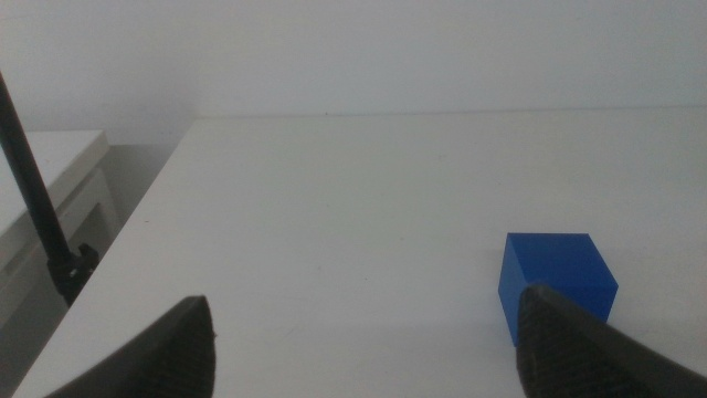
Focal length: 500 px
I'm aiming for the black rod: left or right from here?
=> left
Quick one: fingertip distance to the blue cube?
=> about 0.214 m
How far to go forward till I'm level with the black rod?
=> about 0.297 m
